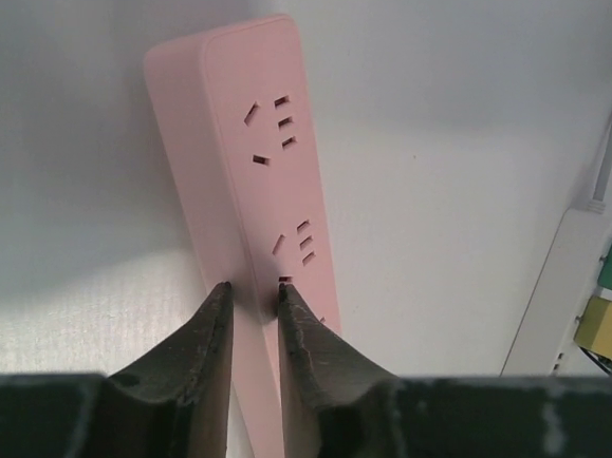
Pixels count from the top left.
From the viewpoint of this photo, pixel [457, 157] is 25.9 centimetres away.
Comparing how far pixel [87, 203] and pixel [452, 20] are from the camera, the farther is pixel [452, 20].
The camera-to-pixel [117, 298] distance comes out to 14.9 centimetres.
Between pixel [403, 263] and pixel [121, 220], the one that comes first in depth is pixel [121, 220].
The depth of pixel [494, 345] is 36.3 centimetres.
